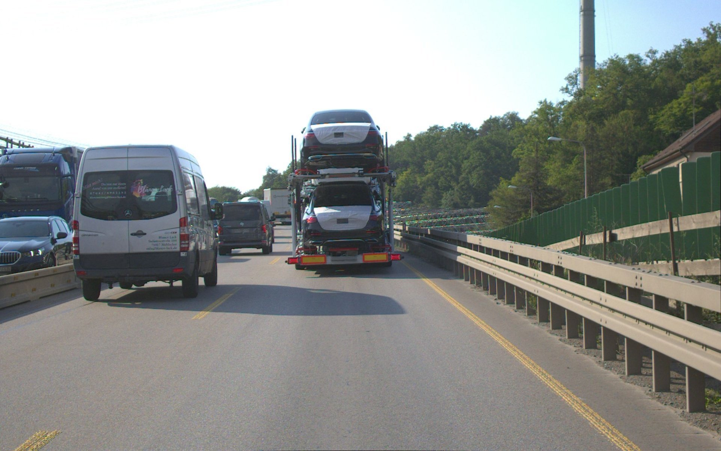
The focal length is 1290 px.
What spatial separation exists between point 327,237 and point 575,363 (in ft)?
52.1

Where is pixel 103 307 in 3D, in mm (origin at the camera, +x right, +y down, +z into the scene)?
(-4065, 1365, 20517)

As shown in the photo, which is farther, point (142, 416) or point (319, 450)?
point (142, 416)

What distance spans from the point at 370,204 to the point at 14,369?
16.4 m

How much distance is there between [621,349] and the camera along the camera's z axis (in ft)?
40.2

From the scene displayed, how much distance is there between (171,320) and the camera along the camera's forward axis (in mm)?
17663

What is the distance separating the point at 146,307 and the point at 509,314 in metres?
6.10

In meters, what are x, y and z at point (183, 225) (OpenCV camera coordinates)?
(-2.82, 0.07, 20.76)

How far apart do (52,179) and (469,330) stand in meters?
31.9

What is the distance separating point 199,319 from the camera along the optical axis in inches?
697

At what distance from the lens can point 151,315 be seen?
18595mm

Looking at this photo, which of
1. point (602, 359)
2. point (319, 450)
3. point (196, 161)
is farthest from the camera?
point (196, 161)

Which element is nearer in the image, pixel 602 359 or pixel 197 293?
pixel 602 359

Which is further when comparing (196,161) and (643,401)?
(196,161)

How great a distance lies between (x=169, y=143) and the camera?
20.9 metres

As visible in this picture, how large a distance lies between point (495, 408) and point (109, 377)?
3775 mm

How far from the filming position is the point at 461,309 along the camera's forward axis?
735 inches

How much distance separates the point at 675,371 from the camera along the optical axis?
33.5 ft

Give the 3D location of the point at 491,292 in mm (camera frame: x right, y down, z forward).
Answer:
(2273, 1214, 21928)

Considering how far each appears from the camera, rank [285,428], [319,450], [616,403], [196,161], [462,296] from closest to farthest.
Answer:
[319,450]
[285,428]
[616,403]
[462,296]
[196,161]

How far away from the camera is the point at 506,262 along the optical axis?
19483 millimetres

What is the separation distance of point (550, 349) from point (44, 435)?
21.0 feet

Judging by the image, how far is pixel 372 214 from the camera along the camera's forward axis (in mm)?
28007
